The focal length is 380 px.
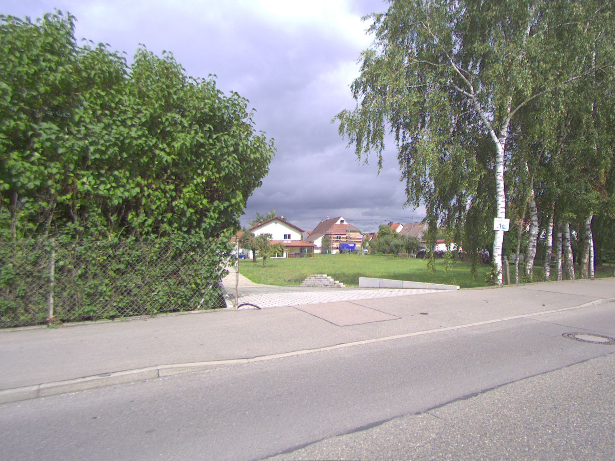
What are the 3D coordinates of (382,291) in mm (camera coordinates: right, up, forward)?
(1910, -1479, 9489)

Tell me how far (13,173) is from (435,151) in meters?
10.4

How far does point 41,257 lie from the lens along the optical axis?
600cm

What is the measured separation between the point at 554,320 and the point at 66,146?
8.48 meters

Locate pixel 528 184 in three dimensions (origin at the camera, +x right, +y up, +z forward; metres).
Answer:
(7.71, 1.54, 12.75)

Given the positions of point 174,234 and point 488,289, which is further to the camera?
point 488,289

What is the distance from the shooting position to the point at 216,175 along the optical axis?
7.01m

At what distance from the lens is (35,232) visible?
6105 mm

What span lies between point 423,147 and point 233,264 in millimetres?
8189

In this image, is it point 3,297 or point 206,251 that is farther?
point 206,251

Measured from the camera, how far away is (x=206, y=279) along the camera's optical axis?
7.25 metres

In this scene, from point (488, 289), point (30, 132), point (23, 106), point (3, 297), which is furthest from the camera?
point (488, 289)

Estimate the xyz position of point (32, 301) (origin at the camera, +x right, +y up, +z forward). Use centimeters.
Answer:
(-410, -102, 592)

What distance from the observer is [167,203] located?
6715 millimetres

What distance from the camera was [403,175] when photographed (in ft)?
48.9

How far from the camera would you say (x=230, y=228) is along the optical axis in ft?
24.6

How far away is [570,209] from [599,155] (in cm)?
349

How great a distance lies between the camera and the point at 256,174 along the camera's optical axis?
790cm

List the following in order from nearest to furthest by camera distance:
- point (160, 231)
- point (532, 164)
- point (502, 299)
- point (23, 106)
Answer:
point (23, 106)
point (160, 231)
point (502, 299)
point (532, 164)

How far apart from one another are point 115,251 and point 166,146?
1.83 meters

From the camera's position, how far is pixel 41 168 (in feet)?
19.0

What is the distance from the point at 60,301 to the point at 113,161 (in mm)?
2306

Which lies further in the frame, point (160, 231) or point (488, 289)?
point (488, 289)
